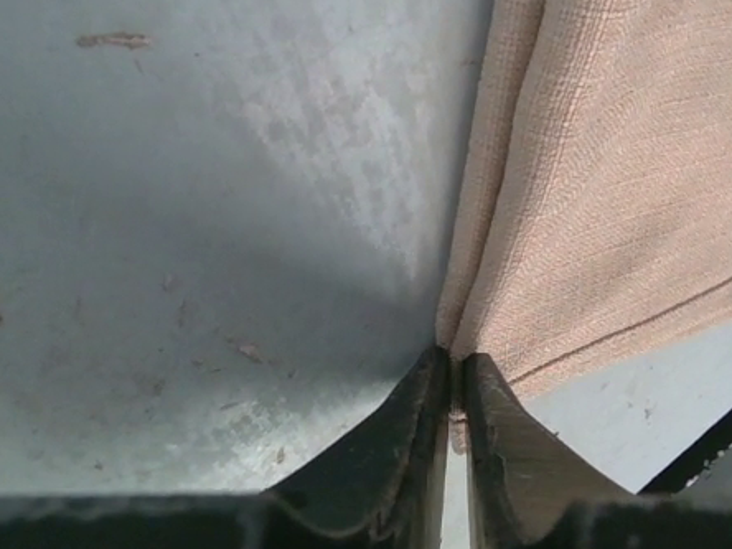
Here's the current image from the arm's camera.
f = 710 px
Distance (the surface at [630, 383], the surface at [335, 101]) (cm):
15
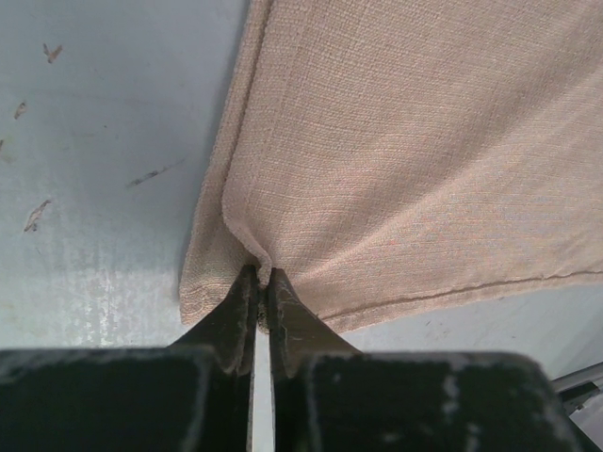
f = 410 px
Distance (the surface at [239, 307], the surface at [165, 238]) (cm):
4
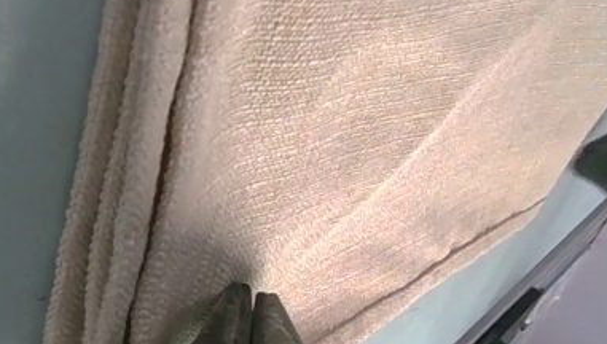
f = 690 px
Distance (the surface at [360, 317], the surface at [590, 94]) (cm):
14
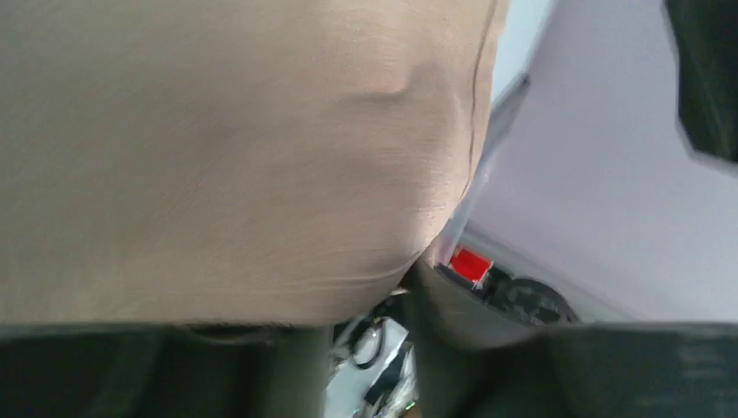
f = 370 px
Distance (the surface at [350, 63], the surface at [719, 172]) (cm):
50
